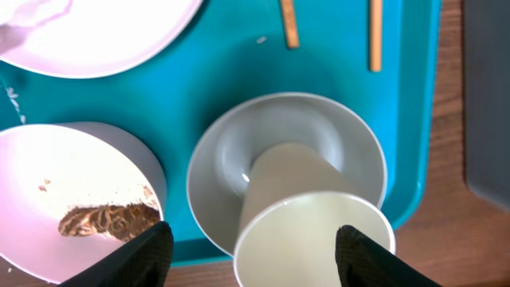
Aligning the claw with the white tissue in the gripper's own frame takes 141 millimeters left and 75 millimeters up.
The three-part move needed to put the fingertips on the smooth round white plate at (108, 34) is 93 millimeters left, 63 millimeters up and 106 millimeters forward.
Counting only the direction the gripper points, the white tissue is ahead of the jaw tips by 106 millimeters.
